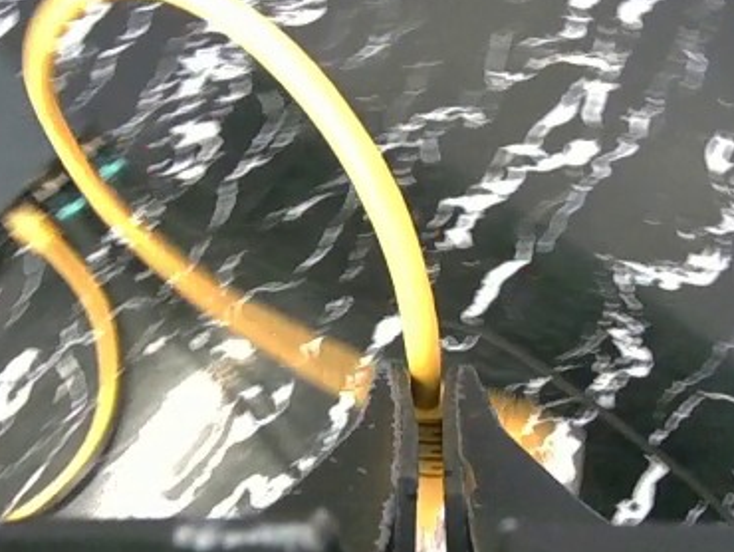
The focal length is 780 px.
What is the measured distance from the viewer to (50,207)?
54.2cm

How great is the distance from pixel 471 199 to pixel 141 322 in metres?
0.228

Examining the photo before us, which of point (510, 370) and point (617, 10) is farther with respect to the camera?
point (617, 10)

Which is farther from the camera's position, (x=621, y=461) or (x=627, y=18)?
(x=627, y=18)

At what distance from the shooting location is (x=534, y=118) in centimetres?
50.3

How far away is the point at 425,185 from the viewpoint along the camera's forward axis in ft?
1.659

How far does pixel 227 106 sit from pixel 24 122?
5.25 inches

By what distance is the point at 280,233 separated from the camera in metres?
0.516

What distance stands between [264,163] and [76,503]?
246mm

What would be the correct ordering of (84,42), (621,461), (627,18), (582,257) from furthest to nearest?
(84,42), (627,18), (582,257), (621,461)

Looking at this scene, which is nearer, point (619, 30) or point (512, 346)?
point (512, 346)

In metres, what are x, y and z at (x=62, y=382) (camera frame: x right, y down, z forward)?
(-0.195, 0.069, 0.520)

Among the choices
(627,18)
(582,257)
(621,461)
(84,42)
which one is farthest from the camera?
(84,42)

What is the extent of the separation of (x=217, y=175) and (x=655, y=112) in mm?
293

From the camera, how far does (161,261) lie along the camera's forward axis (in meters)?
0.526

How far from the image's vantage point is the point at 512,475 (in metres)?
0.091

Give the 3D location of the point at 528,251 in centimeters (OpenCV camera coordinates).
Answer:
(10.2, -1.6, 48.3)

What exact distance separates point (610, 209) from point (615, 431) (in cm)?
13.8

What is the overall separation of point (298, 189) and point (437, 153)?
9.5 centimetres

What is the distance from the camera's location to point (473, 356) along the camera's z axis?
474 millimetres

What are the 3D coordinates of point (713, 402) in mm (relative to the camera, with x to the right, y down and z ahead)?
(205, 75, 441)

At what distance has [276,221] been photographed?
20.42 inches

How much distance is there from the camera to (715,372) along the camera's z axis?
445 millimetres
